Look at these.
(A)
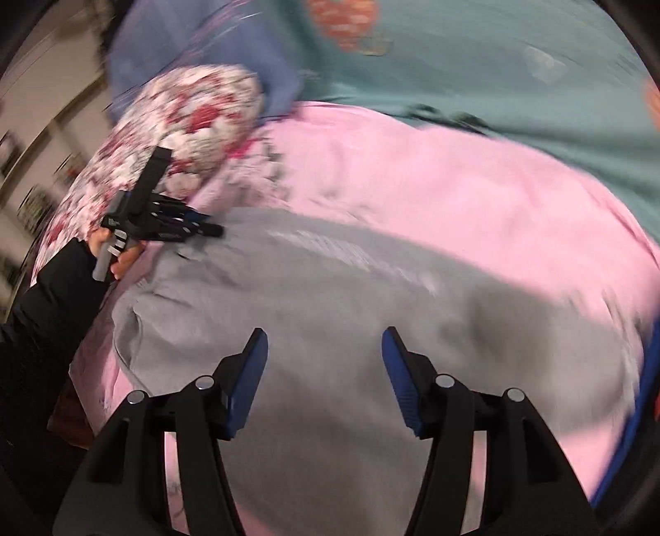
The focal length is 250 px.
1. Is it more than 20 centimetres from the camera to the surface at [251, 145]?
yep
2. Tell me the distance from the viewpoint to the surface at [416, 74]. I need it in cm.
30.2 centimetres
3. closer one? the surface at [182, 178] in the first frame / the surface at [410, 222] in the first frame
the surface at [410, 222] in the first frame
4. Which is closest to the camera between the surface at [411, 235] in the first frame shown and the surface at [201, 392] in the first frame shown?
the surface at [201, 392] in the first frame shown
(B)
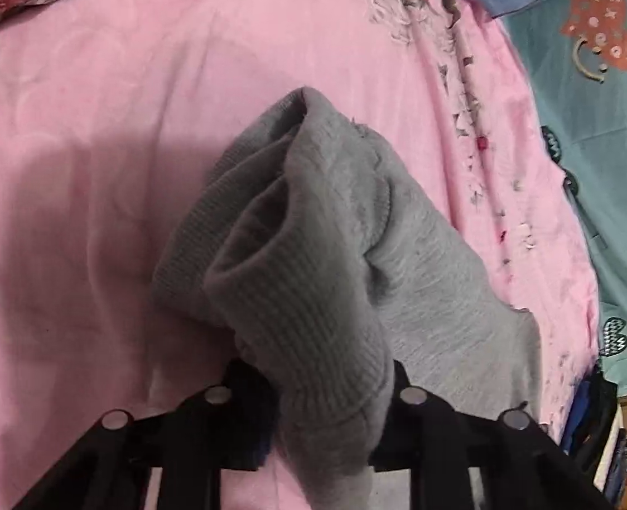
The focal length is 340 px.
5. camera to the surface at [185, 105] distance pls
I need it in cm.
11.5 centimetres
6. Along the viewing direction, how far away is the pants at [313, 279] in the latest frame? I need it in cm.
7.3 centimetres
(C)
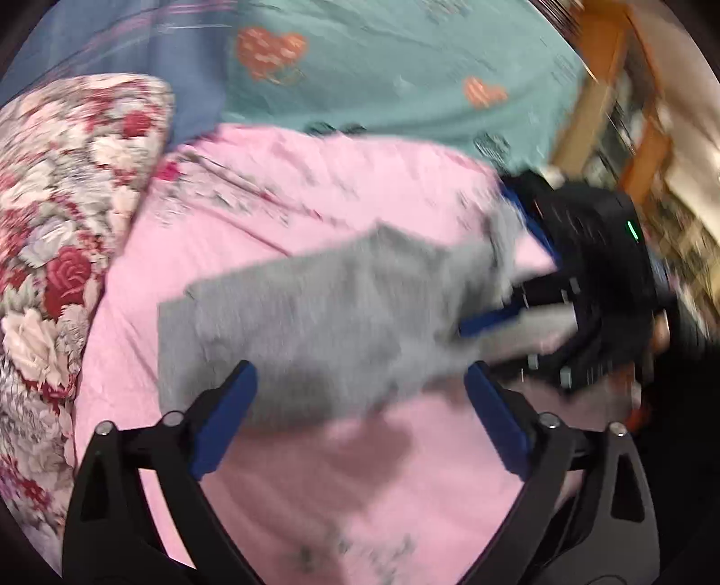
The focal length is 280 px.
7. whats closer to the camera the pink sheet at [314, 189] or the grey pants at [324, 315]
the grey pants
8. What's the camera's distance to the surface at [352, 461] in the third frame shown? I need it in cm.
20.1 centimetres
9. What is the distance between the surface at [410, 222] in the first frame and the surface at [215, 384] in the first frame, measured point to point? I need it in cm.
25.2 centimetres
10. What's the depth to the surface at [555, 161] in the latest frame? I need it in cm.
88.1 centimetres
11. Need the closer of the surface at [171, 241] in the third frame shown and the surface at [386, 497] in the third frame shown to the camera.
the surface at [386, 497] in the third frame shown
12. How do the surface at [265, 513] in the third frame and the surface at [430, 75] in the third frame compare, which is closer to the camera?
the surface at [265, 513] in the third frame
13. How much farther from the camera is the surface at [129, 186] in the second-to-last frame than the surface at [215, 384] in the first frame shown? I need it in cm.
3.1 centimetres
